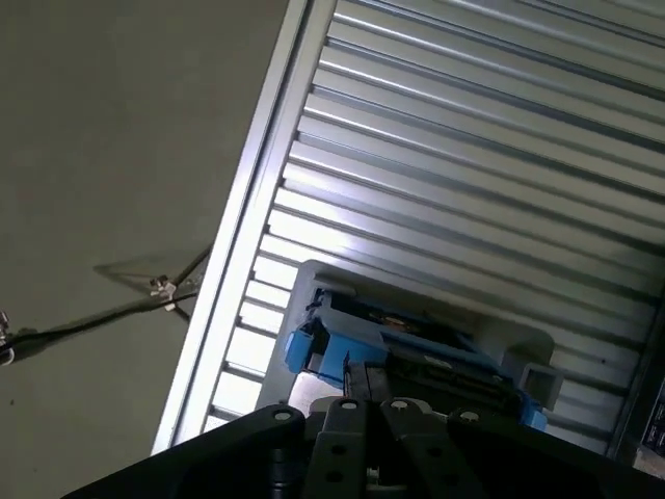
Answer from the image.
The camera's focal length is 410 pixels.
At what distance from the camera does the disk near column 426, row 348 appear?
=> It's about 215 mm away.
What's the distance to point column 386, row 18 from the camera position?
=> Around 330 mm.
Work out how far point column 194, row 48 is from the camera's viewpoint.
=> I'd estimate 1017 mm.
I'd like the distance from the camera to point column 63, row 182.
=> Its depth is about 1049 mm.
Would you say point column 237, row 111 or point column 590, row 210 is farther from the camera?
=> Point column 237, row 111 is further away.
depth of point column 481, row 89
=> 330 mm from the camera.
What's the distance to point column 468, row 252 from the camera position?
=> 334 mm.
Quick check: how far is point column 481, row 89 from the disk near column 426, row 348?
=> My estimate is 228 mm.
